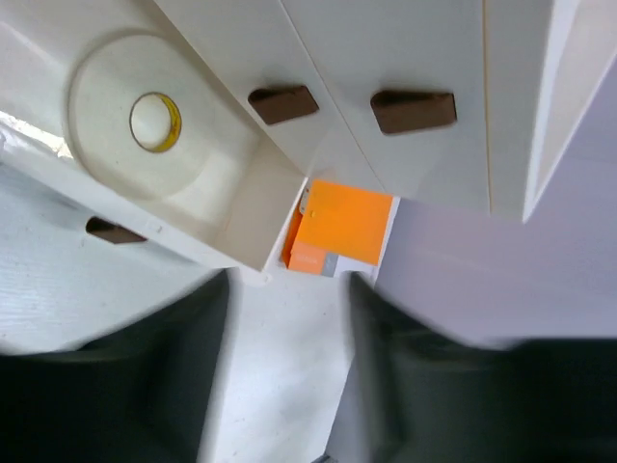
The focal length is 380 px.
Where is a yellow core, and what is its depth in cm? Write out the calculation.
Position in the image: (154, 121)
Endpoints: (156, 92), (156, 152)
Size in pixels = 152 - 92 = 60 px
Real size ≈ 4.5 cm
Distance from the camera = focal length · real size / size in pixels = 380 · 4.5 / 60 = 28.5 cm
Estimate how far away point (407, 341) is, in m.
0.08
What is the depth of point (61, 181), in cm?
17.2
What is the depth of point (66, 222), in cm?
25.0
